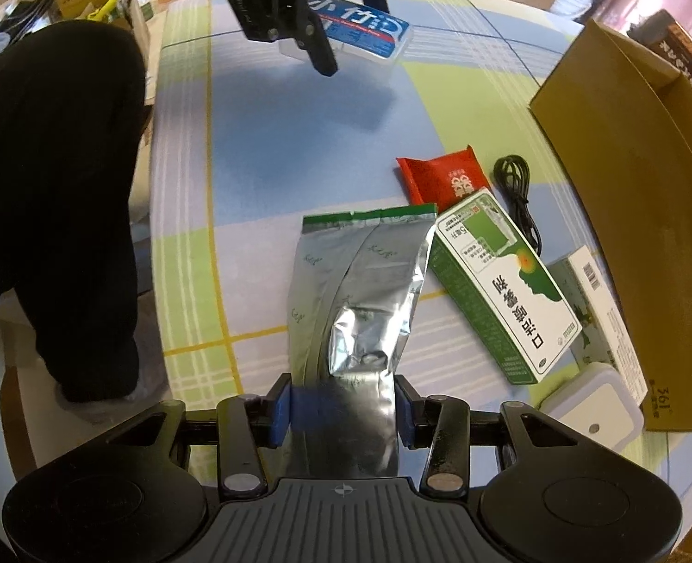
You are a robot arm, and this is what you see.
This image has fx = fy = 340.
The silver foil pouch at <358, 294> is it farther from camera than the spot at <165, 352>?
No.
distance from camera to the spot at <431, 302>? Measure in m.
0.189 m.
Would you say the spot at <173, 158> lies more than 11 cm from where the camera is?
Yes.
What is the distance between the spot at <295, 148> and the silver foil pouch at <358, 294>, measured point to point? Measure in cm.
13.3 cm.
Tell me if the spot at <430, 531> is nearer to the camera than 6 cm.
Yes.
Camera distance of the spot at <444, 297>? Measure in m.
0.191 m.
